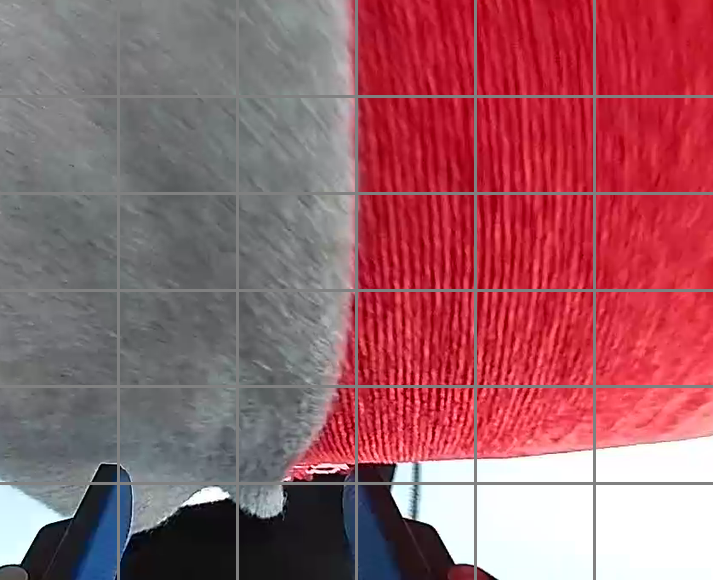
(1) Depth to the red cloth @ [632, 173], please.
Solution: Approx. 3.2 inches.
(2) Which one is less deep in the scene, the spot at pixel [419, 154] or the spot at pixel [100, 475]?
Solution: The spot at pixel [419, 154].
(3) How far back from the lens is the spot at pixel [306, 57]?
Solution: Approx. 2.8 inches.
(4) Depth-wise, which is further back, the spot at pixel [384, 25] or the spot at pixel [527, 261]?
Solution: The spot at pixel [527, 261].
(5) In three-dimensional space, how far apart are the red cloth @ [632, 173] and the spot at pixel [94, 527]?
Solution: Approx. 4.7 inches.
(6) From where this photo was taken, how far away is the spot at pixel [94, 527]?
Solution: Approx. 3.3 inches.
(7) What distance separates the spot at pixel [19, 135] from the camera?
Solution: Approx. 3.2 inches.
